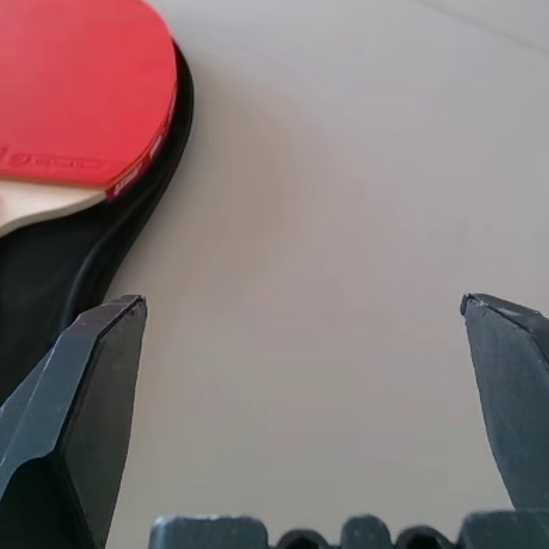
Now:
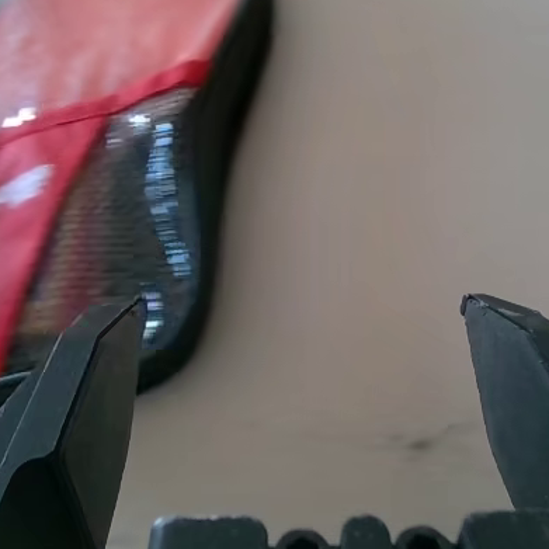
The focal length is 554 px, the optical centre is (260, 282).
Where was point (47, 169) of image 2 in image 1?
moved
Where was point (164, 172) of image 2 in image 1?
moved
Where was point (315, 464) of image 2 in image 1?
out of view
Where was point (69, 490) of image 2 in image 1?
on the gripper
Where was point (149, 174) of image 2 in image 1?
moved
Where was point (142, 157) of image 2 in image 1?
moved
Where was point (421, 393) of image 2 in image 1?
hidden
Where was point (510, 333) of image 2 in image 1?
on the gripper
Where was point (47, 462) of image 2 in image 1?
on the gripper
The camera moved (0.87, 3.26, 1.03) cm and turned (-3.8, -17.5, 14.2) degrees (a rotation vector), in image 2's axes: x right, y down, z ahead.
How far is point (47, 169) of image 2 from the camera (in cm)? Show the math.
Same point in image 1: it moved, so can't triangulate
Depth: about 23.3 cm
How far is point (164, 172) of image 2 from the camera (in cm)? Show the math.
Same point in image 1: it moved, so can't triangulate
Depth: about 21.2 cm
